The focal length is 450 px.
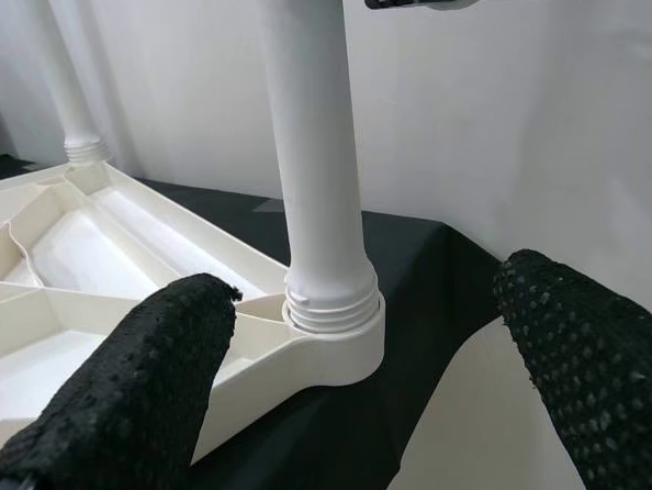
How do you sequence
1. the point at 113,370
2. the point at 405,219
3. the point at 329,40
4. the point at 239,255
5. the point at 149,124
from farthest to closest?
the point at 149,124
the point at 405,219
the point at 239,255
the point at 329,40
the point at 113,370

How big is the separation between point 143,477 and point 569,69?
0.371 metres

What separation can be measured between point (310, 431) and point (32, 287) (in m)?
0.204

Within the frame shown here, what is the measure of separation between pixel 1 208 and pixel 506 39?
51.8 centimetres

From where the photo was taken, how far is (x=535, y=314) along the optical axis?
0.082 m

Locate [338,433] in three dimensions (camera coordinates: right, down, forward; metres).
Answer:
(0.007, 0.100, 0.238)

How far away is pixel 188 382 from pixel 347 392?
185 millimetres

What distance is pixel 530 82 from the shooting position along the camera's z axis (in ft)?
1.132

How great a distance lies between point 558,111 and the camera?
1.116 feet

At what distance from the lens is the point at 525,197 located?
378mm

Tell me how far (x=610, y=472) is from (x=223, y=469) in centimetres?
16.3

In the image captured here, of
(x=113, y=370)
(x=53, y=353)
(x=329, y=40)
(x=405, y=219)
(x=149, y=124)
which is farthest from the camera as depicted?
(x=149, y=124)

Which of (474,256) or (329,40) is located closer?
(329,40)

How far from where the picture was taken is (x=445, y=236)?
0.417 m

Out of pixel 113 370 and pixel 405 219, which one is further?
pixel 405 219

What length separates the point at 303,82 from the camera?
7.86 inches

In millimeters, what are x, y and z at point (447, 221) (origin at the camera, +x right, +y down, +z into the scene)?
(116, -23, 429)

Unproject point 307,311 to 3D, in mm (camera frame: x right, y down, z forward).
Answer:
(-9, 34, 235)

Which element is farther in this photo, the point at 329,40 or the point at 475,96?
the point at 475,96

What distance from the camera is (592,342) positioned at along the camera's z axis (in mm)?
67

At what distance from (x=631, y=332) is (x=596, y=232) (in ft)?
1.100

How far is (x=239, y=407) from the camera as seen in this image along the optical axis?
0.666 feet

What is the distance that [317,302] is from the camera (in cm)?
23.3
